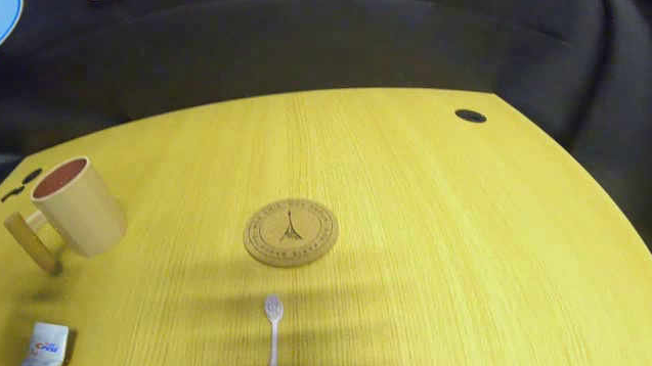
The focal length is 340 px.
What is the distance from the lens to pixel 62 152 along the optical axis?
1.673 feet

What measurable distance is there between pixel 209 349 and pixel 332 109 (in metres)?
0.44

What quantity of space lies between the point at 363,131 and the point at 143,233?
0.32 metres

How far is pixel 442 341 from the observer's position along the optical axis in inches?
8.11

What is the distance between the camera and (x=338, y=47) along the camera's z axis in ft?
1.71

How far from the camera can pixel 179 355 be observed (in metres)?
0.19

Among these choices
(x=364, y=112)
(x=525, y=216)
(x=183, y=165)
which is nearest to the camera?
(x=525, y=216)

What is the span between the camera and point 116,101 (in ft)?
1.68

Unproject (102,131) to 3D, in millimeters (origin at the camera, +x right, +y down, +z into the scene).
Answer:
(-434, -149, 555)

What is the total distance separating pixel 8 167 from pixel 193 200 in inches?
23.61

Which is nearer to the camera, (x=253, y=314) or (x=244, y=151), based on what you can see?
(x=253, y=314)

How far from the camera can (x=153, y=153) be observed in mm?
447

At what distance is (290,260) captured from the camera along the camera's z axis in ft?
0.89

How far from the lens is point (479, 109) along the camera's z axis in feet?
1.82

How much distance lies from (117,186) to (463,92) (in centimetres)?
63.6

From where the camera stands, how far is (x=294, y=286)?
249 millimetres

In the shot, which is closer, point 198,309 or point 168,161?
point 198,309

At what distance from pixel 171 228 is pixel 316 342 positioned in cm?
20.1

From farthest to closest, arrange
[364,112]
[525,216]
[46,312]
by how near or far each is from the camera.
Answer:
[364,112] → [525,216] → [46,312]

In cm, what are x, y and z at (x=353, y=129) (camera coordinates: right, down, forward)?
(4.1, -8.9, 47.3)

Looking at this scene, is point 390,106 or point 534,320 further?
point 390,106

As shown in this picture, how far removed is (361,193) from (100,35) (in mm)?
497

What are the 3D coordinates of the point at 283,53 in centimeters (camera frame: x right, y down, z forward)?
(-6.0, -25.3, 51.8)
